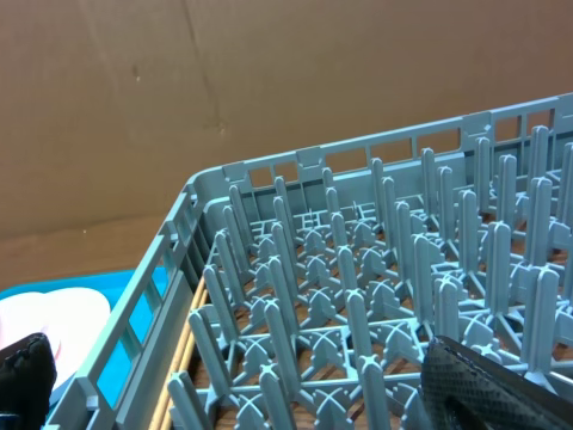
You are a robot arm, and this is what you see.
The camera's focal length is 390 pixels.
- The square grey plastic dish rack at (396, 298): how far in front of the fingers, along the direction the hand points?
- 19.2 cm
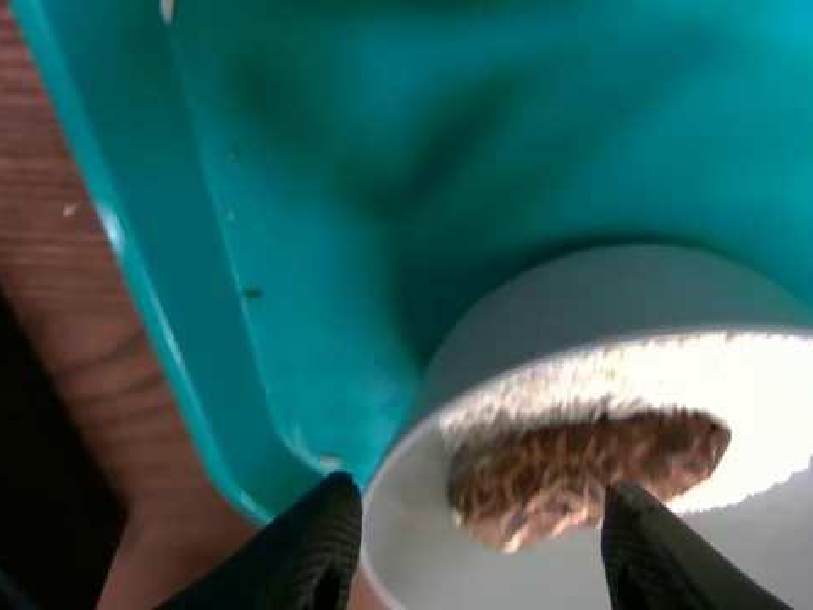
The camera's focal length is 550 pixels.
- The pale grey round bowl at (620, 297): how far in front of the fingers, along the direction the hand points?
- 1.5 cm
